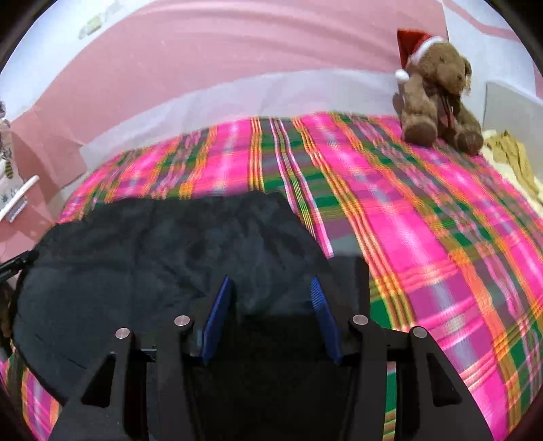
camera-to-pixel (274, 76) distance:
21.8 inches
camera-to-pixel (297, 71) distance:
21.2 inches
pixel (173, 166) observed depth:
19.1 inches
